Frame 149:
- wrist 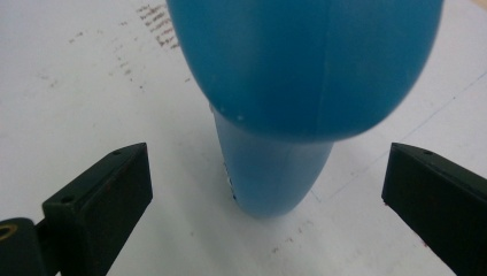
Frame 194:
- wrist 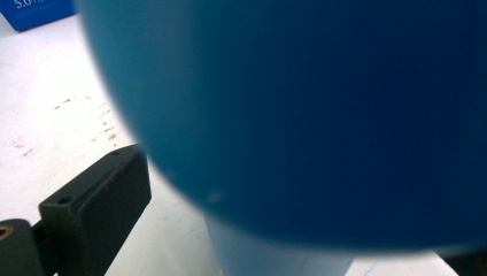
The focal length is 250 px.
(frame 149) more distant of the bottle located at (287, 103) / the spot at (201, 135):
spot at (201, 135)
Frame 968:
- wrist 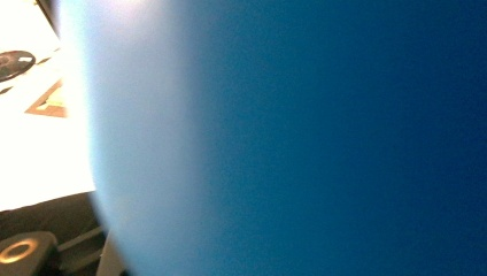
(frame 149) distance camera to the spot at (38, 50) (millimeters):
243
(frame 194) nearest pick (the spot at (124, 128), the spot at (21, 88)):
spot at (124, 128)
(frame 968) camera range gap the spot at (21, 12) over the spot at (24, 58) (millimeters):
643
